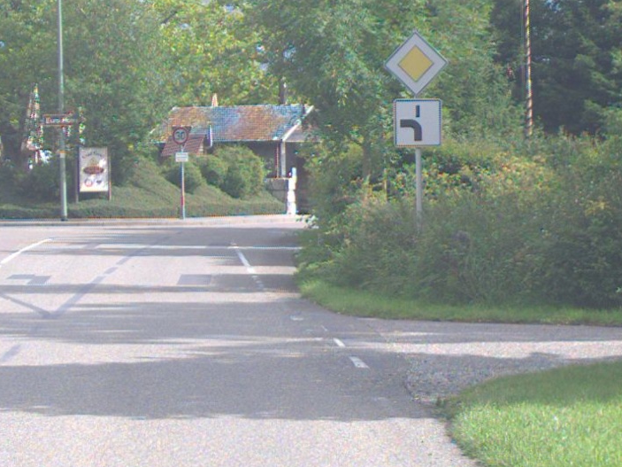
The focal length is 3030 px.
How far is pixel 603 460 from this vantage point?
15789 mm

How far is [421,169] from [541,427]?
2848 centimetres

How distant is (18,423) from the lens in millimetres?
19849

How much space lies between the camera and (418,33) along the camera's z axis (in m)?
45.1

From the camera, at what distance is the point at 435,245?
1549 inches

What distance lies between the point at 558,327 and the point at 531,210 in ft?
25.6

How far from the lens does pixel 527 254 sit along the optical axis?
37072mm

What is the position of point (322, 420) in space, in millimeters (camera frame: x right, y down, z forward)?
(76, 1233, 20169)

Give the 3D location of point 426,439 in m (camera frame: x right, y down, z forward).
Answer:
(0.71, 1.25, 18.62)

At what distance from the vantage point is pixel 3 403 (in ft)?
71.1

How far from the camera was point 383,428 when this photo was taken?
1938 centimetres

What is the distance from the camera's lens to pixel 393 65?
44165 millimetres

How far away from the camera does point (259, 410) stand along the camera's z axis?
21.0m

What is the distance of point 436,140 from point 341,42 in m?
5.79

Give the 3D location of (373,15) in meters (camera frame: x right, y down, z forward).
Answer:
(0.90, -3.10, 43.58)
